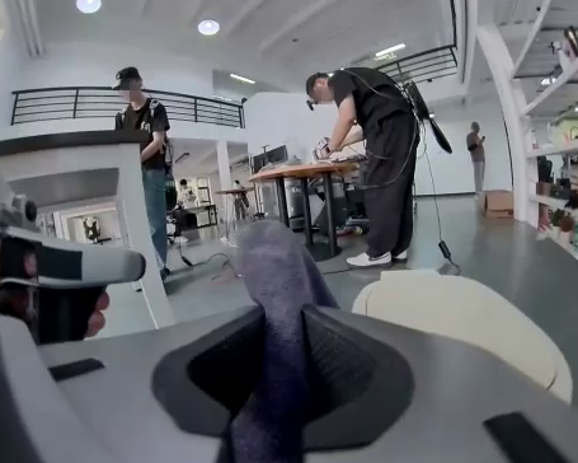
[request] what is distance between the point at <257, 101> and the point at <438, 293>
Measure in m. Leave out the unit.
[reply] 6.13
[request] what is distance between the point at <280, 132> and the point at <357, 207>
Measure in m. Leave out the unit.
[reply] 3.21
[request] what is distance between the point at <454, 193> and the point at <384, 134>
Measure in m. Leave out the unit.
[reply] 4.85
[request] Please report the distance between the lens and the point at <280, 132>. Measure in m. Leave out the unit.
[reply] 4.49
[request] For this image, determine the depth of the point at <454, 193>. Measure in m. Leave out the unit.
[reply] 4.07
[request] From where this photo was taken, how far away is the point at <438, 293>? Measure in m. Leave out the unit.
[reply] 0.23
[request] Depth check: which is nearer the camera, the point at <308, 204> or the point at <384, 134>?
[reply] point at <384, 134>
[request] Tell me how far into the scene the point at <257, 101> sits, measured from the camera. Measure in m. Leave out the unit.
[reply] 4.82
